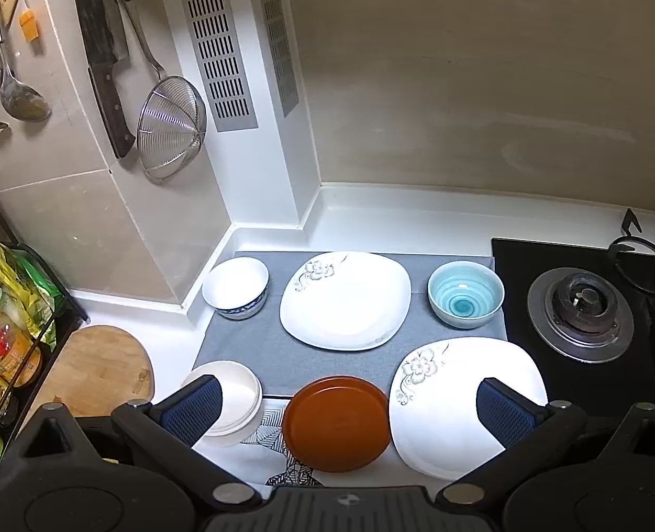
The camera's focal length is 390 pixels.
What's the camera's distance to the surface at [612, 235]? Roughly is fine. Tell me briefly. -> The surface at [612, 235] is at a depth of 27 inches.
What's the camera's distance to the surface at [207, 12]? Roughly is fine. Tell me briefly. -> The surface at [207, 12] is at a depth of 19 inches.
What's the camera's distance to the surface at [594, 139]? Roughly is fine. Tell me briefly. -> The surface at [594, 139] is at a depth of 24 inches.
